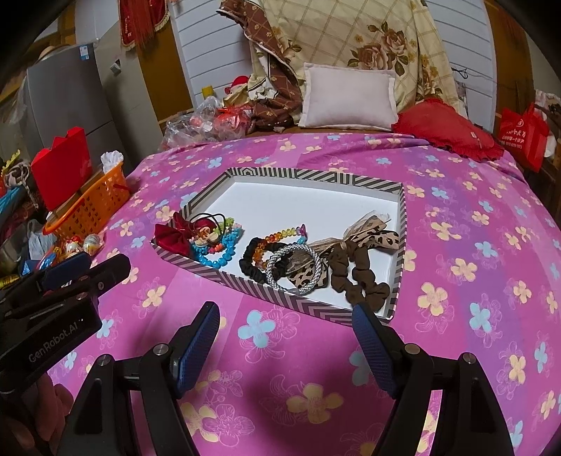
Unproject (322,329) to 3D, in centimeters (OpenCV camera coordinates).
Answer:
(3.9, 7.8, 19.7)

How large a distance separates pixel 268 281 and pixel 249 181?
0.256 metres

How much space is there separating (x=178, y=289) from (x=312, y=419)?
22.2 cm

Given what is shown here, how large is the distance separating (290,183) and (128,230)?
0.361 meters

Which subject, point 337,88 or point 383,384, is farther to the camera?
point 337,88

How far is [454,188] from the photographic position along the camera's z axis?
0.322 meters

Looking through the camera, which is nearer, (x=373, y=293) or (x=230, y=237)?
(x=373, y=293)

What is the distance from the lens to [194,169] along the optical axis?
558 mm

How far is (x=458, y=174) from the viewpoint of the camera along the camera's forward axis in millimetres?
355

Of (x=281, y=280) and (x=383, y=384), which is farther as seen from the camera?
(x=281, y=280)

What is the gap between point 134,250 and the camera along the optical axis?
0.341 m

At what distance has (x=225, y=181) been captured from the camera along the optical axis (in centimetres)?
40.8

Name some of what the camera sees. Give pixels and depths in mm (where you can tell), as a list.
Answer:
- brown scrunchie [354, 277]: 217 mm
- black scrunchie [248, 265]: 250 mm
- silver mesh bangle [293, 268]

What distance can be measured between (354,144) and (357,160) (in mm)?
45

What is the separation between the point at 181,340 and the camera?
75mm

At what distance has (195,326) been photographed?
85mm

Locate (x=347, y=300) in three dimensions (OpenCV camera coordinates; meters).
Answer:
(0.065, 0.051, 0.205)

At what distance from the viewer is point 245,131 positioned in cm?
80.6
